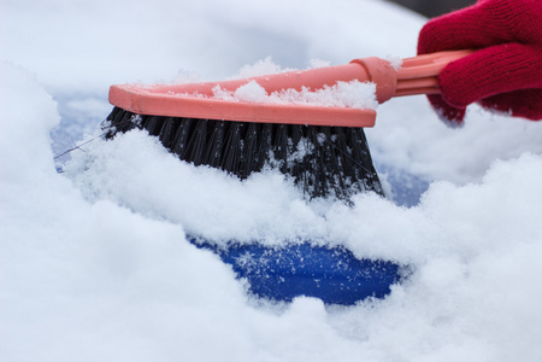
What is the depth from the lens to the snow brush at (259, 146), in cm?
111.4
